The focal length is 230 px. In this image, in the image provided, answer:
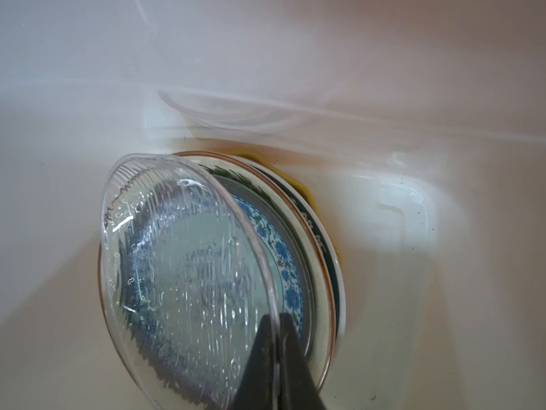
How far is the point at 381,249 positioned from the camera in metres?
0.178

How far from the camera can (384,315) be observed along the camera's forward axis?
18.1cm

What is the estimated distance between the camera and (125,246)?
16.1 centimetres

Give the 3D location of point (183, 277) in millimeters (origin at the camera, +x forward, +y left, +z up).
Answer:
(147, 57, -43)

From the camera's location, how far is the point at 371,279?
0.182 m

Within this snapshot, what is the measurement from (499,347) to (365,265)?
9.7 centimetres

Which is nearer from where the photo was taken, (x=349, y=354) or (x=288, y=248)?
(x=288, y=248)

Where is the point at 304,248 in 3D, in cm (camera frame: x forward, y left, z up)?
(14.0, -1.9, -2.5)

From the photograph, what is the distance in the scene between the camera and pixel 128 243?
0.526 feet

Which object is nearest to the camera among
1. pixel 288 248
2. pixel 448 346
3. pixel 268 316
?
pixel 268 316

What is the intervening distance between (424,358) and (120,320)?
0.732 ft

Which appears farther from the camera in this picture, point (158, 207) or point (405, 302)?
point (405, 302)

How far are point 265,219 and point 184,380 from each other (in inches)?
4.30

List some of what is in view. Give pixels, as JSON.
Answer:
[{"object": "clear glass plate", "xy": [171, 269]}]

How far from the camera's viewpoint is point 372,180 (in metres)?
0.176

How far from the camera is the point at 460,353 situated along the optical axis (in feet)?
0.547

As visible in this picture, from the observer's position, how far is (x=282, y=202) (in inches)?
5.57

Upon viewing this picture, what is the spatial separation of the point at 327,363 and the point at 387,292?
73 millimetres
